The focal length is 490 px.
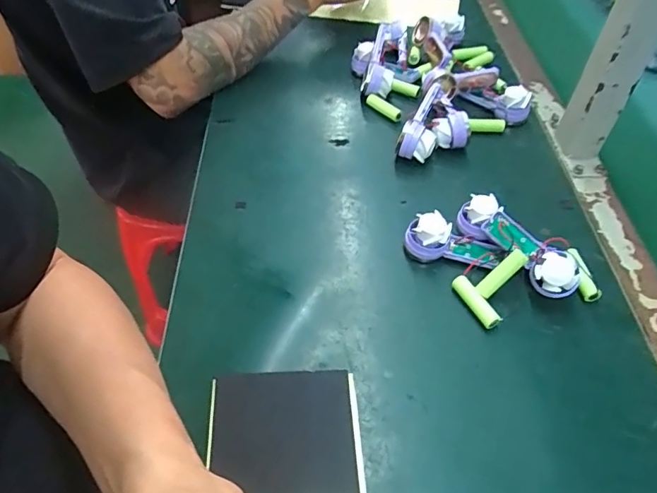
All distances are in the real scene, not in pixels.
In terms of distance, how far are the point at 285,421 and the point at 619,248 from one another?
359 mm

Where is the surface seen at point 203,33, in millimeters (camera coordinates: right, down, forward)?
(-157, -269, 620)

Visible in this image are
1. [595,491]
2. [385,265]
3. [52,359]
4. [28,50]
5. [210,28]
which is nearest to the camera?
[52,359]

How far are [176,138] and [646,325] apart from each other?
60.4cm

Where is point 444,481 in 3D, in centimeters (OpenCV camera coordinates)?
(8.1, 16.3, 34.1)

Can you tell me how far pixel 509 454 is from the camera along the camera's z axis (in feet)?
1.157

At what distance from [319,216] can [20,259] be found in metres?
0.281

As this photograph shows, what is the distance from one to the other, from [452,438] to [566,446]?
3.20 inches

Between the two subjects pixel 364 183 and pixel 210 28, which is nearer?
pixel 364 183

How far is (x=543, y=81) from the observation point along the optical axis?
666mm

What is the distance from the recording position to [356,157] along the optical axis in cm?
57.9

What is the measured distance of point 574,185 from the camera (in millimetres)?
528

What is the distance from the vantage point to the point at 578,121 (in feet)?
1.762

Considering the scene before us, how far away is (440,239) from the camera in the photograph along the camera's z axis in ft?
1.478

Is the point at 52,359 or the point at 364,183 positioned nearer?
the point at 52,359

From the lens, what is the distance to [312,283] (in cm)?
45.2

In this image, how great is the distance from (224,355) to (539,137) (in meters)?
0.436

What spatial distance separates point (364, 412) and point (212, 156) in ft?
1.136

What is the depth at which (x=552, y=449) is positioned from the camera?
355mm

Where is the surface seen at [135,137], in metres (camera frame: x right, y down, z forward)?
(-0.284, -0.161, 0.726)

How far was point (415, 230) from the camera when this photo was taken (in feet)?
1.497

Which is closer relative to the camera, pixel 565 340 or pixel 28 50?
pixel 565 340

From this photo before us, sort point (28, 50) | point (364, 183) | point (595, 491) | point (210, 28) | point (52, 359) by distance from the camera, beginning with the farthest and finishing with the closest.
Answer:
point (28, 50)
point (210, 28)
point (364, 183)
point (595, 491)
point (52, 359)
